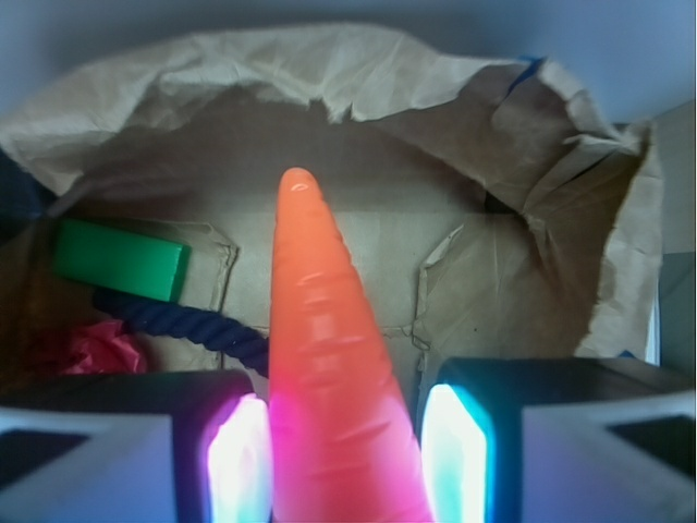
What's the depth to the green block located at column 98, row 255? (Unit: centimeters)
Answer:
16.7 centimeters
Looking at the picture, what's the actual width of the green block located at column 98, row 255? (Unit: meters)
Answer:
0.028 meters
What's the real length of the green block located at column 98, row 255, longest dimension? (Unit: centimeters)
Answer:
6.2 centimeters
